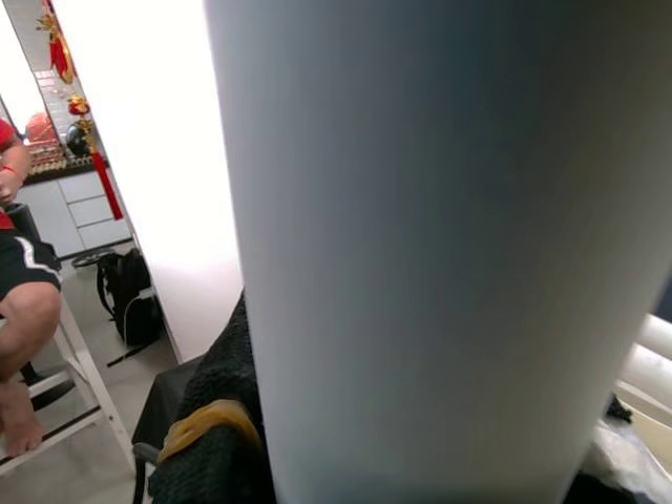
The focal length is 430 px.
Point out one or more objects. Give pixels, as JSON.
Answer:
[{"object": "black bag", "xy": [130, 299]}, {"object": "seated person", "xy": [21, 305]}]

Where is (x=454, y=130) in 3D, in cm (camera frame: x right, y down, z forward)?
(1.3, -1.3, 4.6)

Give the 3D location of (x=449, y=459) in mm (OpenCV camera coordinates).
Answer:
(17, 31, 62)

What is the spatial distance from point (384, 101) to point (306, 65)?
1.0 centimetres

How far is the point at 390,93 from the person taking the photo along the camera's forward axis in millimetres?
46

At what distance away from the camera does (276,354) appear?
2.48 inches

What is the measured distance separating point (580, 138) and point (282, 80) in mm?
34

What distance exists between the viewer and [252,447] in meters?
0.068

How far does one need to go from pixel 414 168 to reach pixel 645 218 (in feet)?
0.091

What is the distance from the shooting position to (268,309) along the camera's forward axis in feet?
0.202

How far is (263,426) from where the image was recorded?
0.229ft

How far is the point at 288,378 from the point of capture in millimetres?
63

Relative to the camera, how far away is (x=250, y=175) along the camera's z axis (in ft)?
0.185

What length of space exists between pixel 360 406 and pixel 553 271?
3.1 centimetres

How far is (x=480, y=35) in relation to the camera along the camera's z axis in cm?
4.4
